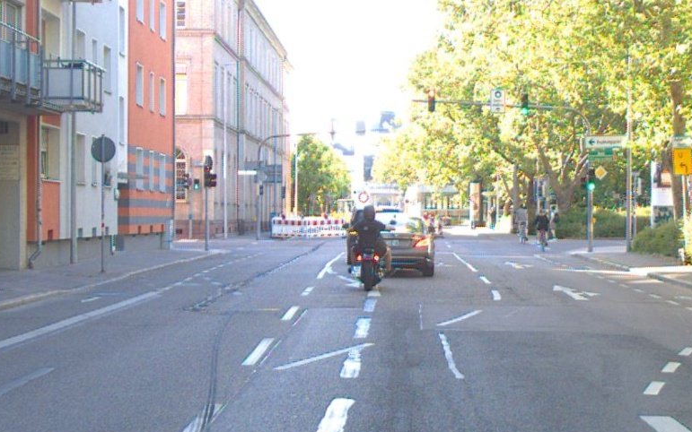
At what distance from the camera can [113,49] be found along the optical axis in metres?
45.1

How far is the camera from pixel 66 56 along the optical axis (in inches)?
1529

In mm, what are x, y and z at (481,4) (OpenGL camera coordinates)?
(4001, 5928, -42562)

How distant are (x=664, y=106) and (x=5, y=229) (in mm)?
20704

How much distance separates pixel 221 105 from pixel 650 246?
3470 cm

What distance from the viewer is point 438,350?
15995 millimetres

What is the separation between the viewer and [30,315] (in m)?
22.8

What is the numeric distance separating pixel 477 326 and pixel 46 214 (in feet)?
64.1

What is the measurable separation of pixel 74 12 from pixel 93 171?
4.96 metres

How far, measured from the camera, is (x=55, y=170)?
38.3 metres

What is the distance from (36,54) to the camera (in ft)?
116

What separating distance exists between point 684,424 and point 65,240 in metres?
30.4

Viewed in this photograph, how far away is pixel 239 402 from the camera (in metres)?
11.9

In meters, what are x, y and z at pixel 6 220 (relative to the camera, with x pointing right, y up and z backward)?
(-8.03, -0.09, -34.88)

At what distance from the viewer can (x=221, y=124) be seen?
77.7m

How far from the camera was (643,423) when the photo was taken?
34.4 feet

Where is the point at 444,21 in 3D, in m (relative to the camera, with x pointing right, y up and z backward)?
(3.24, 6.12, -47.51)
